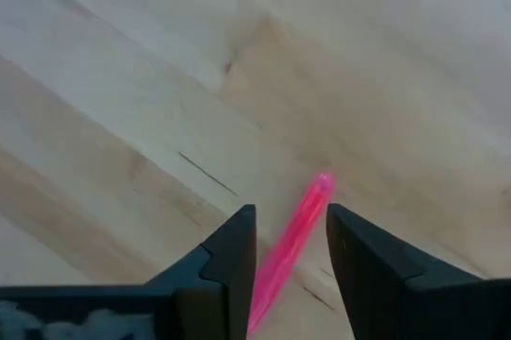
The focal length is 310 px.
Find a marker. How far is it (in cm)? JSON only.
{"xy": [293, 240], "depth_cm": 14.5}
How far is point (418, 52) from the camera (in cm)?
13.2
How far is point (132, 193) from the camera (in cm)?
16.1
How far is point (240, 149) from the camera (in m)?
0.149
